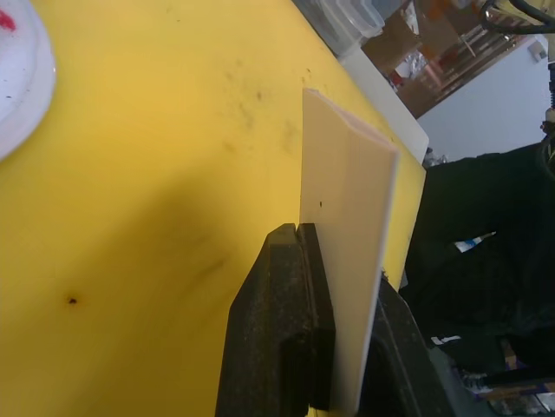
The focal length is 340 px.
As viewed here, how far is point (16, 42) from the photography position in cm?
10.2

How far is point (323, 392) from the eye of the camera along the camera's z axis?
6.3 centimetres

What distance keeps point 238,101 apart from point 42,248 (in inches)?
5.31

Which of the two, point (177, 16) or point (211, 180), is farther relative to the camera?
point (177, 16)

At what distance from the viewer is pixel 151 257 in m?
0.11

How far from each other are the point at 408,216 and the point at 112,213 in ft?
0.79

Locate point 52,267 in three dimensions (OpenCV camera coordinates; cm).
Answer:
(-6.0, 1.6, 9.0)

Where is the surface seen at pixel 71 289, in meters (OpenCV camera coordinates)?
(-0.055, 0.022, 0.090)

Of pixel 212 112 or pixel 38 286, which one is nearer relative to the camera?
pixel 38 286

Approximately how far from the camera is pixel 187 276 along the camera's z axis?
116 millimetres

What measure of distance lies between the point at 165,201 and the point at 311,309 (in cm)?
8.2

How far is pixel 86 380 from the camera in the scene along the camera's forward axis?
83 millimetres

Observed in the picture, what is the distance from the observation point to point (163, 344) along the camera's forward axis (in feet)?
0.33

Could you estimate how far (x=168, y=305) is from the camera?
0.11 m

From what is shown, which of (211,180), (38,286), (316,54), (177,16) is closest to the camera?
(38,286)

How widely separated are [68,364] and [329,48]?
40.1 centimetres

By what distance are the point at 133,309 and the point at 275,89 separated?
18.1cm

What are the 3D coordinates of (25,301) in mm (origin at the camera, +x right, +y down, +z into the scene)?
(-62, 23, 83)

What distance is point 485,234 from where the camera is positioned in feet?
2.90

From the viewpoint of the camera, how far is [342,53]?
406mm

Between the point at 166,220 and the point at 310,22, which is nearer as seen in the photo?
the point at 166,220

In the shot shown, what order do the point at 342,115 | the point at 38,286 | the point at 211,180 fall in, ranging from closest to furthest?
1. the point at 342,115
2. the point at 38,286
3. the point at 211,180
